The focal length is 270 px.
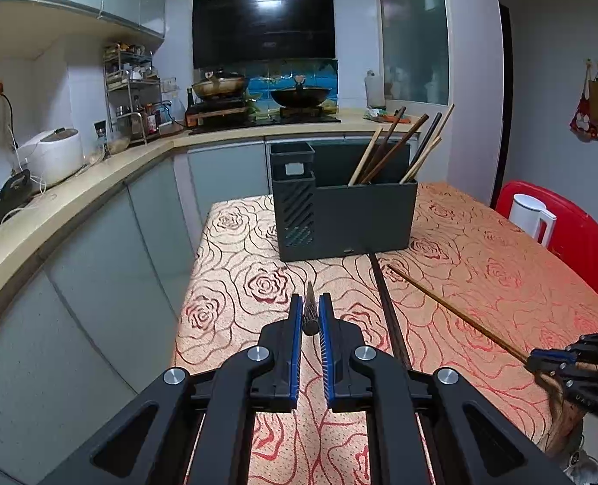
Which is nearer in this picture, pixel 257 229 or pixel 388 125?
pixel 257 229

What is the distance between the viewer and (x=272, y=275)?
0.374 meters

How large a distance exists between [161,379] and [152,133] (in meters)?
1.565

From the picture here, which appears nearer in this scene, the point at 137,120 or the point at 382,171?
the point at 382,171

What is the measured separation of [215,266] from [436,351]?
32.9cm

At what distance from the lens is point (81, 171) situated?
75.9 cm

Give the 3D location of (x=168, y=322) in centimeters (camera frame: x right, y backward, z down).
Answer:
(-52.7, -94.7, 32.3)

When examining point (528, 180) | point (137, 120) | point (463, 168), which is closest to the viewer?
point (463, 168)

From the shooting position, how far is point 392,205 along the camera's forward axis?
36.8 cm

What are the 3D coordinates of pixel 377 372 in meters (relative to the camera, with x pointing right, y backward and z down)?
(0.023, -0.070, 0.039)

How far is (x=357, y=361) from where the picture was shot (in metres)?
0.076

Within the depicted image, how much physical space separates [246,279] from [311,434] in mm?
236

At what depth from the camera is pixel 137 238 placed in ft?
2.570

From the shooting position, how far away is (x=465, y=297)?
30.3 cm

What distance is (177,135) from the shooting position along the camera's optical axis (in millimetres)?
1243

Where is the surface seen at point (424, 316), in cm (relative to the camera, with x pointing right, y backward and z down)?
(15.0, -28.6, 9.0)

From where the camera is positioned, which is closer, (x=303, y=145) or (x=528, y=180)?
(x=303, y=145)

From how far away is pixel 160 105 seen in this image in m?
1.331

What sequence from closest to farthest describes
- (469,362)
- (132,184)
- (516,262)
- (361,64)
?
1. (469,362)
2. (516,262)
3. (132,184)
4. (361,64)

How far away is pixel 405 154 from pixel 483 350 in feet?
0.980

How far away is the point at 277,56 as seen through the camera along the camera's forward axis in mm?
1277

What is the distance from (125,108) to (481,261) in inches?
62.65

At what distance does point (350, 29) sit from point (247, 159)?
1151mm
